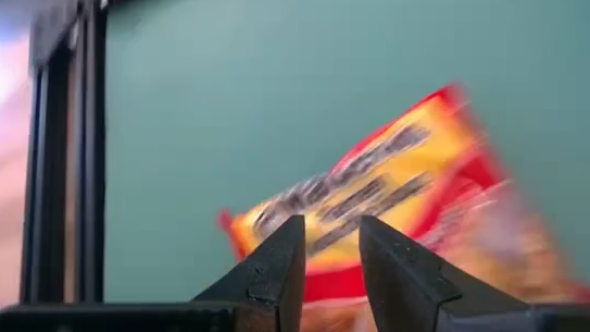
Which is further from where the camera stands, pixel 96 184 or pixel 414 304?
pixel 96 184

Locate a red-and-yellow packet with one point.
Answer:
[385,204]

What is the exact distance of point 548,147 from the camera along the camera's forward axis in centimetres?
17.3

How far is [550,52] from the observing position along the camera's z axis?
0.602 ft

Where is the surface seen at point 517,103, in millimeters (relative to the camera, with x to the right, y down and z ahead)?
(118, -33, 183)

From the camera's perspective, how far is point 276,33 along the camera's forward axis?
254 millimetres

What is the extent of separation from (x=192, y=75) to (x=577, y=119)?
24.6 cm

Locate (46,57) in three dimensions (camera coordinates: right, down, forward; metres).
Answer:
(-0.220, -0.096, 0.313)

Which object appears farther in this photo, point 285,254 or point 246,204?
point 246,204

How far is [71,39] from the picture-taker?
12.23 inches

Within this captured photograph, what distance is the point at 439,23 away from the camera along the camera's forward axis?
0.210 m

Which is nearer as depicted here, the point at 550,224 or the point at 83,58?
the point at 550,224

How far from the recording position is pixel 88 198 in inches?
10.07

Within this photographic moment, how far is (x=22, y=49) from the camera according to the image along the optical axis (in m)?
0.374

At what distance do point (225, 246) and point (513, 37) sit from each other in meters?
0.208

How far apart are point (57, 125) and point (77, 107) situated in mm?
31

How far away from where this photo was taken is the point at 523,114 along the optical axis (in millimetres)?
181

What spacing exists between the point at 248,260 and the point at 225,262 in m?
0.155
